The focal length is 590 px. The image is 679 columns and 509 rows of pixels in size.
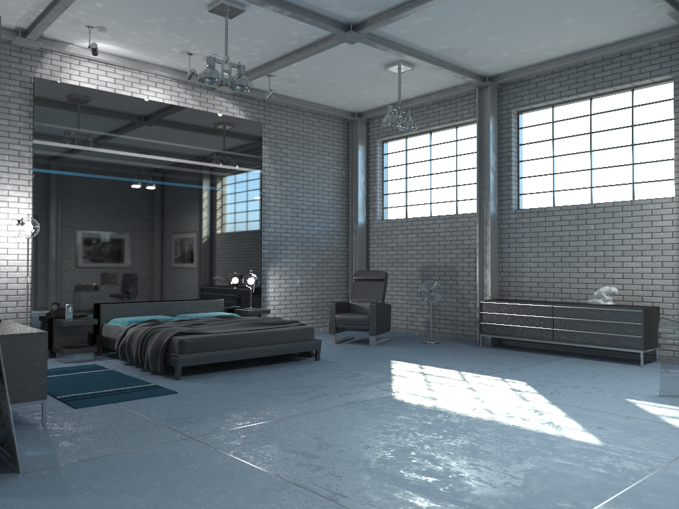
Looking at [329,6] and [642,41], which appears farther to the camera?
[642,41]

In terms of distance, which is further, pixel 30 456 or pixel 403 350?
pixel 403 350

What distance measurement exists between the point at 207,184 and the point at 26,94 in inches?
103

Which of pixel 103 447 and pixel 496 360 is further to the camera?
pixel 496 360

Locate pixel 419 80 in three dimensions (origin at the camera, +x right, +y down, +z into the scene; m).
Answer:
(1.22, -2.65, 8.97)

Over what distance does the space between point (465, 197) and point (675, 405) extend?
5215 millimetres

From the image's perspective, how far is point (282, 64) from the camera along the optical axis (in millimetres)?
7920

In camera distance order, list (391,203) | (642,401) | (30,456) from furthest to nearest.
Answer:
(391,203)
(642,401)
(30,456)

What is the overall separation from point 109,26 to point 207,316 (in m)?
3.85

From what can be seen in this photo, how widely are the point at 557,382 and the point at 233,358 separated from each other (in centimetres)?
338

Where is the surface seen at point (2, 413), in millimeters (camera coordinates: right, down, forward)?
(-1975, 934, 3444)

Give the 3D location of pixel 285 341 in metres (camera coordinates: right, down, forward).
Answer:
(-0.64, 1.03, 6.92)

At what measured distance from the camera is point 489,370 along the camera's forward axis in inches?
260

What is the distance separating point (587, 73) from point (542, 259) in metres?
2.58

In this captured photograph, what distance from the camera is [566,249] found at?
809cm

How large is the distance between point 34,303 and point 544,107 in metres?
7.38

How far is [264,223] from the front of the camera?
383 inches

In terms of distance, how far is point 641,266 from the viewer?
7.36m

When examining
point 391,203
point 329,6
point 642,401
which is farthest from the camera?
point 391,203

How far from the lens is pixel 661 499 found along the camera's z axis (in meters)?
2.94

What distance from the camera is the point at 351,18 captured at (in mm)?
6718

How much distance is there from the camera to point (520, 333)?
26.3 feet

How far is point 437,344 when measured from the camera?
8801 millimetres
